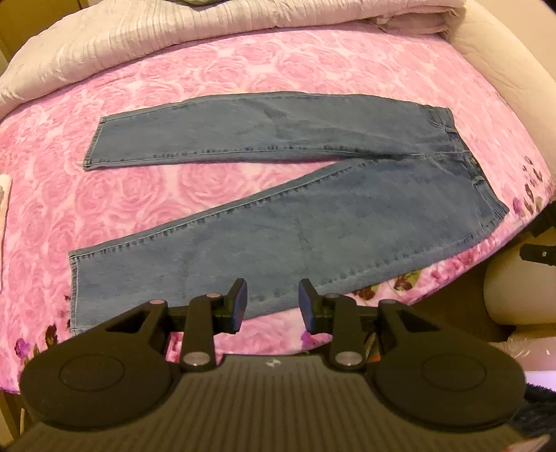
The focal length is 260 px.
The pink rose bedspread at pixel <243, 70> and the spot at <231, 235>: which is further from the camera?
the pink rose bedspread at pixel <243, 70>
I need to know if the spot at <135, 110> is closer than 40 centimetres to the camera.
no
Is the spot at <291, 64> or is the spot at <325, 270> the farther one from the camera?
the spot at <291, 64>
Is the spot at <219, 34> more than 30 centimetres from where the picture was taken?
yes
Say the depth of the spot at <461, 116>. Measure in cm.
58.9 centimetres
